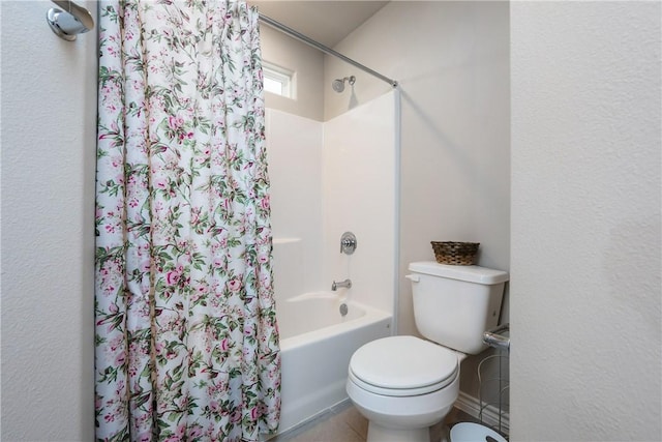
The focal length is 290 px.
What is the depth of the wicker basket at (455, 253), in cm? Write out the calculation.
Endpoints: (432, 251), (479, 254)
Real size ≈ 23.2 cm
Apparent size = √((479 - 432)² + (254 - 251)²) = 47 px
Distance = focal length · real size / apparent size = 290 · 23.2 / 47 = 143.1 cm
